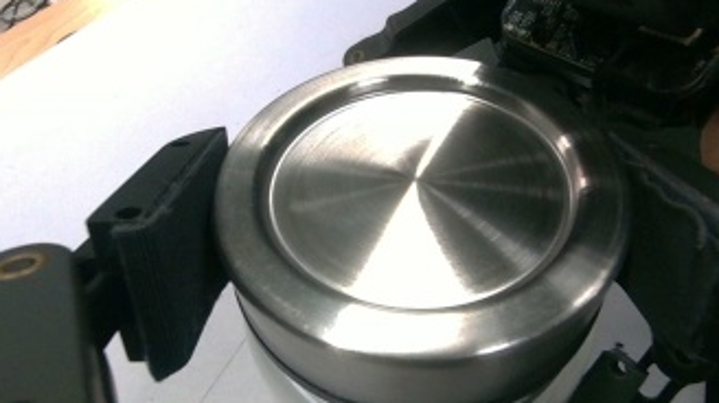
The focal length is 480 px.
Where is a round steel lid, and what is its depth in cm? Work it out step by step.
Location: (419, 206)
Endpoints: (231, 270), (624, 201)
Span in the image = √((624 - 231)² + (270 - 201)²) = 399 px
Real span ≈ 6.8 cm
Depth = focal length · real span / span in the image = 480 · 6.8 / 399 = 8.2 cm
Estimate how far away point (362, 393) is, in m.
0.08
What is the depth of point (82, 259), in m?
0.07
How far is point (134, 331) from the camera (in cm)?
7.9
